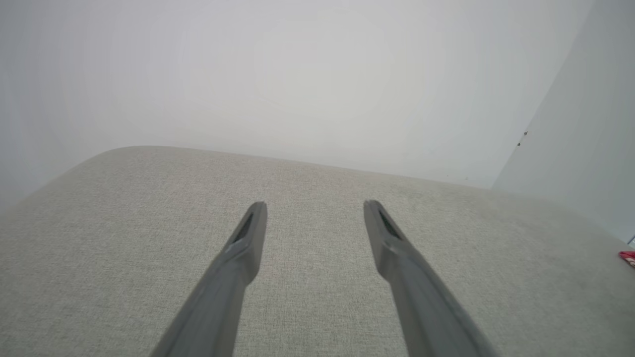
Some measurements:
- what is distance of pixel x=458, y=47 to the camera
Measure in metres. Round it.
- 0.59 m
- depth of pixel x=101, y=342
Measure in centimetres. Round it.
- 17 cm
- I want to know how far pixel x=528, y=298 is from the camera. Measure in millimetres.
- 274 mm
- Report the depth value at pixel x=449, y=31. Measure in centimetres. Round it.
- 57 cm
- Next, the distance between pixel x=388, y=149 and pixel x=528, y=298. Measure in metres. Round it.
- 0.48 m
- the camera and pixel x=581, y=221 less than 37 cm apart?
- no
